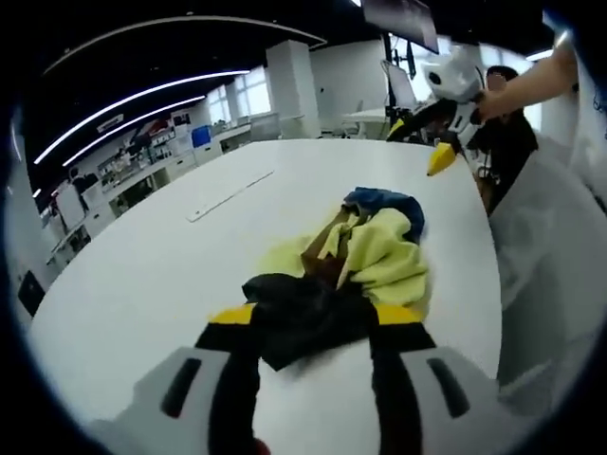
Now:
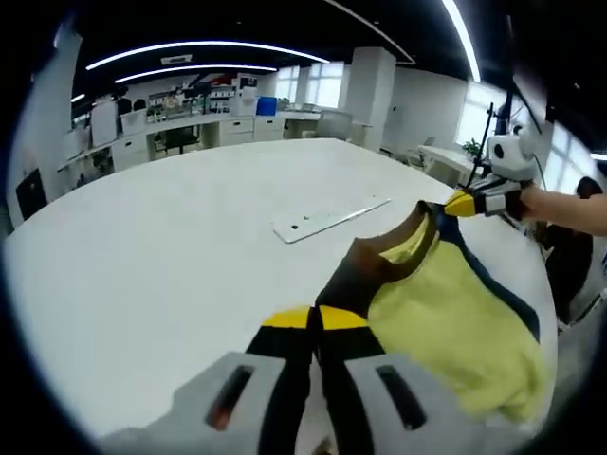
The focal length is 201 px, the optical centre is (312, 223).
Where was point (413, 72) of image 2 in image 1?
[329, 50]
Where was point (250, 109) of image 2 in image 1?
[187, 145]
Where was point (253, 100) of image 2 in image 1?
[187, 135]
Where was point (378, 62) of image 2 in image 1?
[290, 54]
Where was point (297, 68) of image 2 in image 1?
[223, 87]
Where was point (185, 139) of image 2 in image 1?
[143, 194]
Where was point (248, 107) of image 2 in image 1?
[185, 144]
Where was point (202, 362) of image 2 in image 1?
[150, 281]
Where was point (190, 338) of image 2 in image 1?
[146, 275]
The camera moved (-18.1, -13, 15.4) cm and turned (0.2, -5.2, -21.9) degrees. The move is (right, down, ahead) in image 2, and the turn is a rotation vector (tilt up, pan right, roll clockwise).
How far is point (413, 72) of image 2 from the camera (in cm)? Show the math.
In image 1: (329, 50)
Lens distortion: too large to triangulate
Depth by eye ≈ 356.4 cm
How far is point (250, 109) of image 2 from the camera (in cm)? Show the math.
In image 1: (187, 145)
Lens distortion: too large to triangulate
Depth by eye ≈ 199.5 cm
